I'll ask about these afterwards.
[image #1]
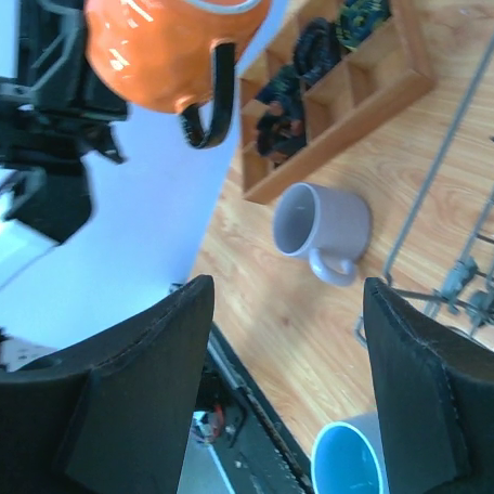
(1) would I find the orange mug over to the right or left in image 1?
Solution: Left
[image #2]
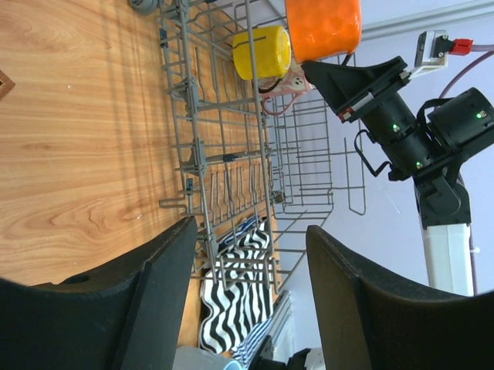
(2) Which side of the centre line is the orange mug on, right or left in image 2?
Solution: Right
